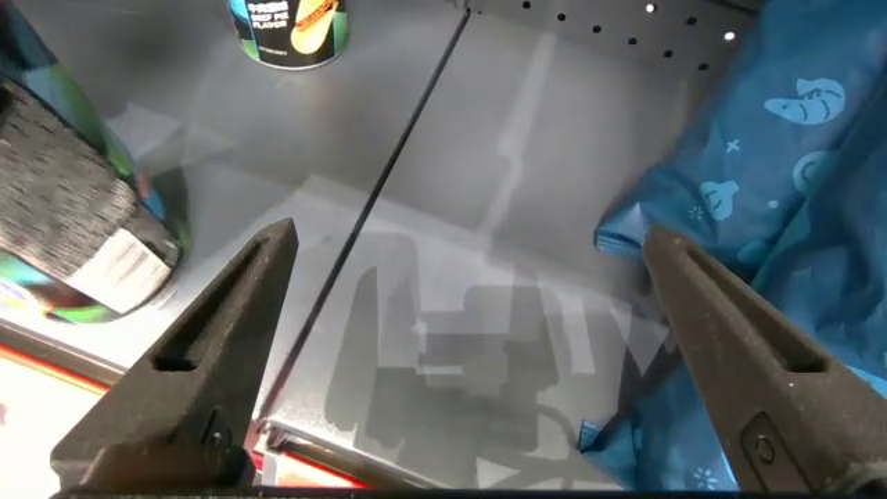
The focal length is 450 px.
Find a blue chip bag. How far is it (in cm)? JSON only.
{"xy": [725, 191], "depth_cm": 19.5}
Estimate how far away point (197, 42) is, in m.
0.29
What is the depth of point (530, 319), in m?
0.22
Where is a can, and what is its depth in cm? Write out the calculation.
Location: (291, 29)
Endpoints: (237, 34), (347, 34)
Size in pixels = 347 - 237 = 110 px
Physical size ~ 6.4 cm
Distance from the camera = focal length * physical size / size in pixels = 450 * 6.4 / 110 = 26.2 cm
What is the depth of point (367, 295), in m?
0.21
